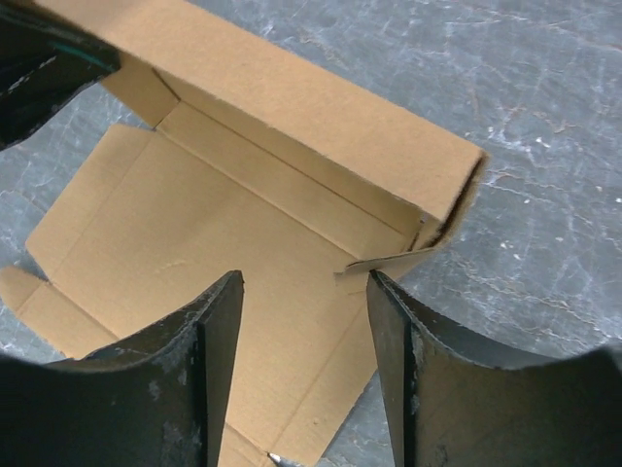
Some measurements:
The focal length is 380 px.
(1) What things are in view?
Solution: A brown cardboard box, a grey speckled surface and black gripper fingers are in view.
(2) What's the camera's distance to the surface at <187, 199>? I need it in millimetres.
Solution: 264
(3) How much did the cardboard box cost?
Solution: I can't tell the box's cost from the photo.
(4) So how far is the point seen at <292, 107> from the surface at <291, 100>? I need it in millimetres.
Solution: 3
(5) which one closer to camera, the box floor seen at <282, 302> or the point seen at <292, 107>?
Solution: point seen at <292, 107>
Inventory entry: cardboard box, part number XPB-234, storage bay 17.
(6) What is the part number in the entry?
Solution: The part number is XPB-234.
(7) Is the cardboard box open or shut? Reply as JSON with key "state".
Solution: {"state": "open"}
